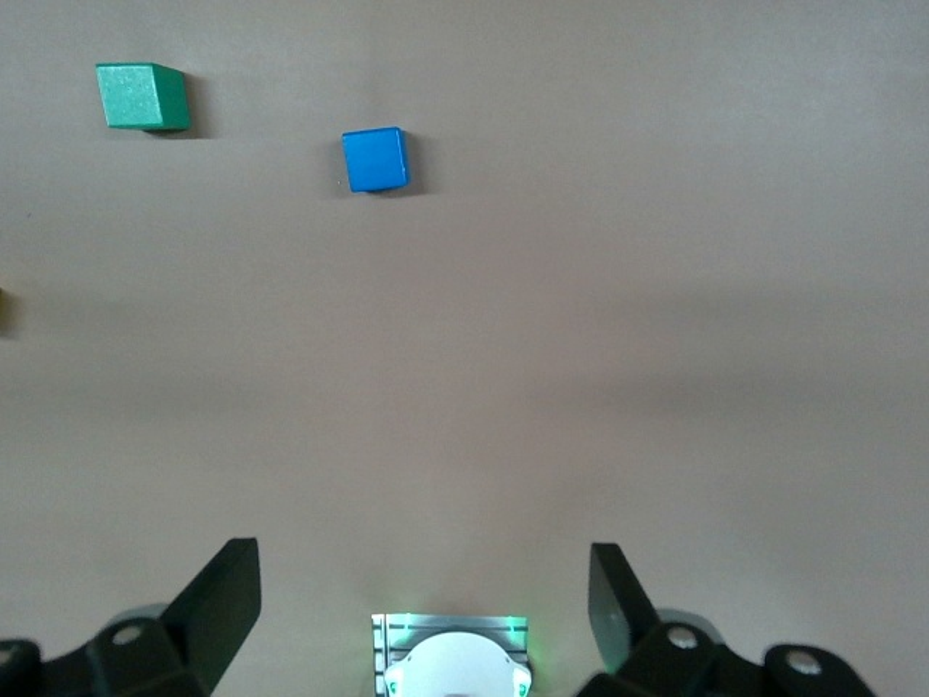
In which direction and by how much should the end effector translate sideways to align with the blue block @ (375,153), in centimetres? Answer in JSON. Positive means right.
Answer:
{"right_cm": -6.0}
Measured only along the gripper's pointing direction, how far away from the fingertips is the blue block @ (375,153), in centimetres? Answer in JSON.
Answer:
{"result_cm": 30.5}
